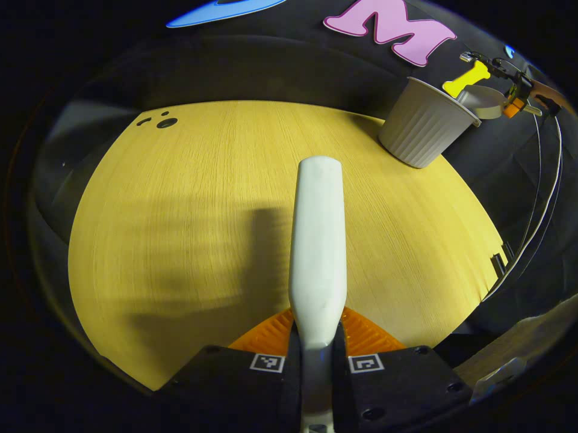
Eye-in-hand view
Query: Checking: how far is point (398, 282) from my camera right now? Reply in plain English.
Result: The depth is 24.3 cm.
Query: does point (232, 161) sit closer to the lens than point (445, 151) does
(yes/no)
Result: Yes.
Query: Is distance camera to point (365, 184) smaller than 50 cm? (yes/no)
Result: Yes.
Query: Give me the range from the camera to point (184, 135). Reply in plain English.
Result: The depth is 34.2 cm.
